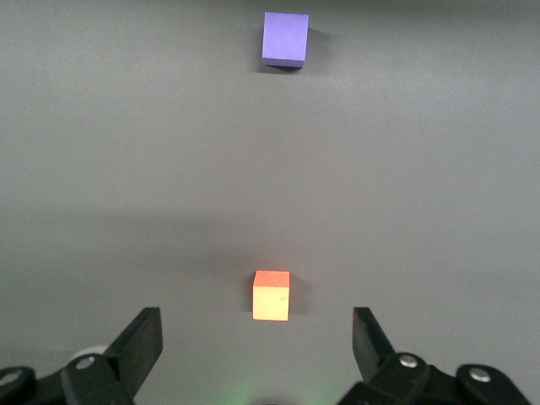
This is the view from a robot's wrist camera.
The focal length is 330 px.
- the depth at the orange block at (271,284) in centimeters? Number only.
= 55.2
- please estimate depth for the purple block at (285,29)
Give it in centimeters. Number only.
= 44.9
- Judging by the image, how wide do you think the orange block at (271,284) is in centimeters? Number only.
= 5.9
